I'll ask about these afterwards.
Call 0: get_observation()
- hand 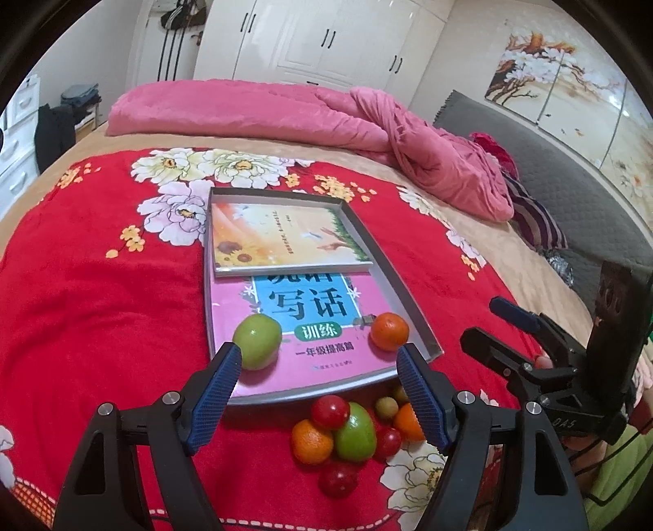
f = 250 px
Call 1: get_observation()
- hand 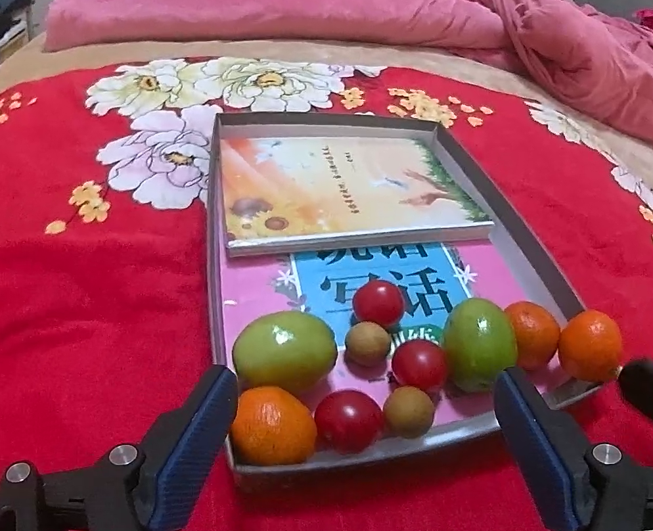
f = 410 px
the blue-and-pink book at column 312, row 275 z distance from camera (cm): 26
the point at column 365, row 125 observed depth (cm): 37
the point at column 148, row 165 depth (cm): 30
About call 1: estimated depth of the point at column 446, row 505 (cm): 17
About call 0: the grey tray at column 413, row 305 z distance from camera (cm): 29
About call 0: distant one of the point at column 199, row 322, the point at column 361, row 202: point at column 361, row 202
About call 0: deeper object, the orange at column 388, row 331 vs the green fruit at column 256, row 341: orange
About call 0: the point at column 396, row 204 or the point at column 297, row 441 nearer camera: point at column 297, row 441
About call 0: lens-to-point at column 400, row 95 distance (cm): 225
